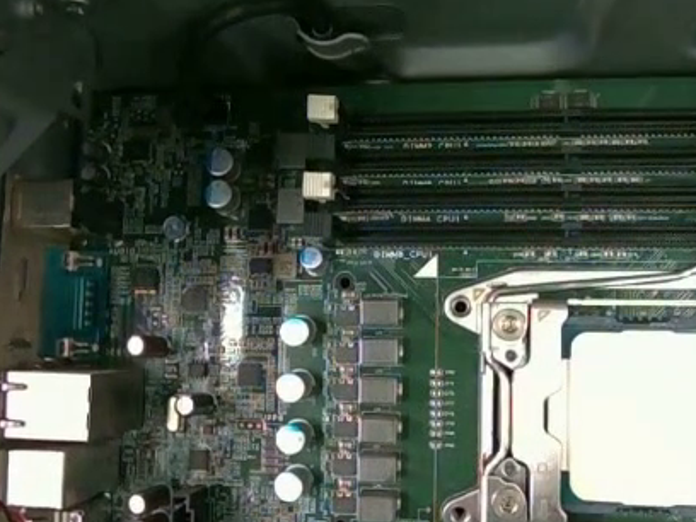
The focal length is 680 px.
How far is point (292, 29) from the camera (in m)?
0.165
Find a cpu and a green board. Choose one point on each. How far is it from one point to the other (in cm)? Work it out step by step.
Cpu: at (650, 417), depth ~ 16.8 cm
Green board: at (239, 391), depth ~ 19.0 cm
Difference across the image ~ 10.7 cm
Depth difference = 19.0 - 16.8 = 2.2 cm
Distance = sqrt(difference across the image**2 + depth difference**2) = sqrt(10.7**2 + 2.2**2) = 10.9 cm
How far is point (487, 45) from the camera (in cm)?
17.5
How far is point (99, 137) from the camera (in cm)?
20.0
